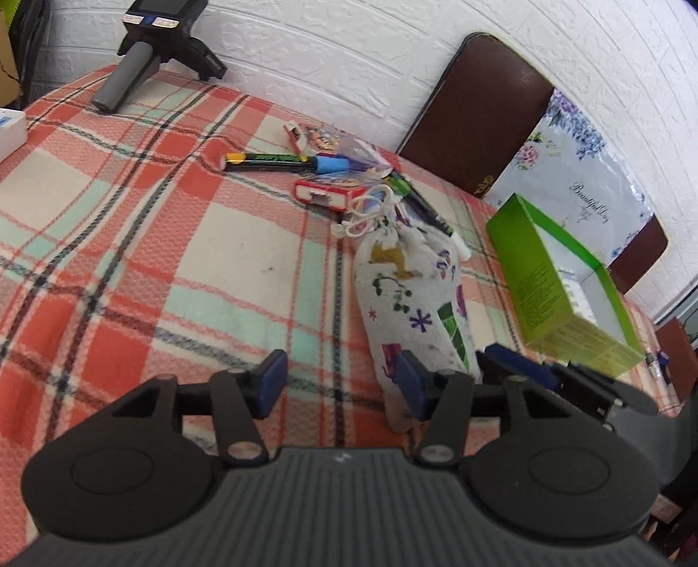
The direct distance between the plaid tablecloth near (130, 244) and the point at (217, 137) works out to 0.16 meters.
Comparing the point at (217, 137) and the plaid tablecloth near (130, 244), the smaller distance from the camera belongs to the plaid tablecloth near (130, 244).
The real-world distance between the point at (495, 184) and the point at (424, 204) is approximately 0.30 meters.
The straight-line distance between the point at (422, 338) and the point at (503, 151) is 0.45 meters.
Between the point at (107, 363) and the point at (495, 184), the one that comes first in depth is the point at (107, 363).
From where the picture was taken, the point at (422, 338) is about 0.15 meters away.
In this image, the depth of the point at (503, 151) is roughly 0.46 meters.
